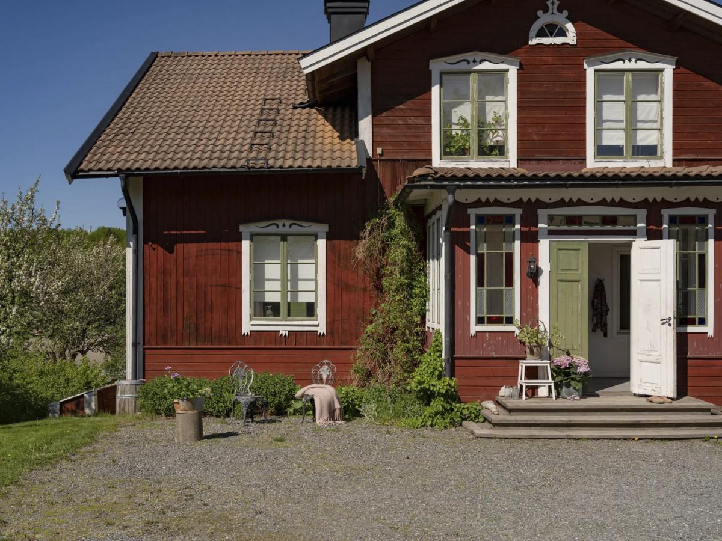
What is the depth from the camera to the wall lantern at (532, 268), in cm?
1096.1
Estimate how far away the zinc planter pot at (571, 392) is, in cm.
1074.2
